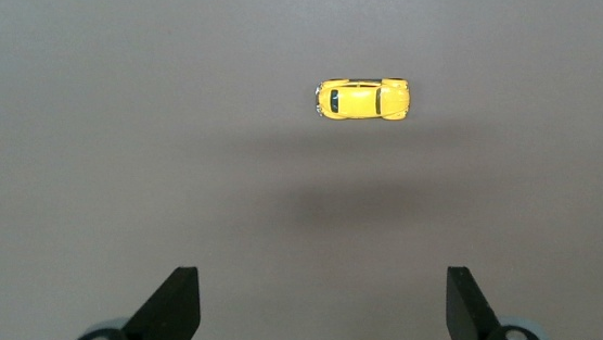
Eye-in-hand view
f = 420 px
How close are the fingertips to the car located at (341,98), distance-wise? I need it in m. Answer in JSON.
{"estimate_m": 0.322}
